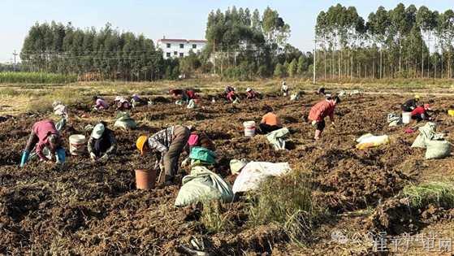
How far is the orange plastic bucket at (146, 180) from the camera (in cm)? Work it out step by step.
Endpoints: (135, 179), (155, 179)
Real size ~ 26.7 cm
Size in pixels = 155 - 135 = 20 px
Focal length ~ 500 px
Distance from the camera = focal length * real size / size in pixels = 500 * 26.7 / 20 = 667.5 cm
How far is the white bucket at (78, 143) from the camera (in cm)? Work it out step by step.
Endpoints: (77, 134), (77, 155)
Real size ~ 38.8 cm
Size in pixels = 155 - 134 = 21 px
Distance from the camera = focal length * real size / size in pixels = 500 * 38.8 / 21 = 923.8 cm
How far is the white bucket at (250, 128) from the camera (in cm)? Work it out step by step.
Endpoints: (249, 120), (249, 137)
Real size ~ 37.0 cm
Size in pixels = 137 - 120 = 17 px
Distance from the camera = focal length * real size / size in pixels = 500 * 37.0 / 17 = 1088.2 cm
